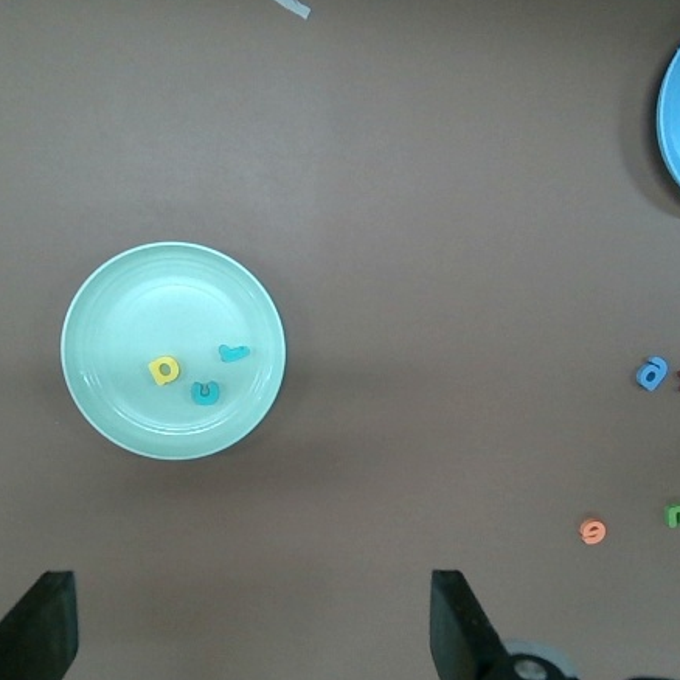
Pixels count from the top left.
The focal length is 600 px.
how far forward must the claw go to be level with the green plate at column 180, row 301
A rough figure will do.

Roughly 40 centimetres ahead of the tips.

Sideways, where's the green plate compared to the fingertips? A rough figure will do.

Around 9 centimetres left.

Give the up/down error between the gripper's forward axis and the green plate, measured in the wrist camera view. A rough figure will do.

8 centimetres up in the wrist view.

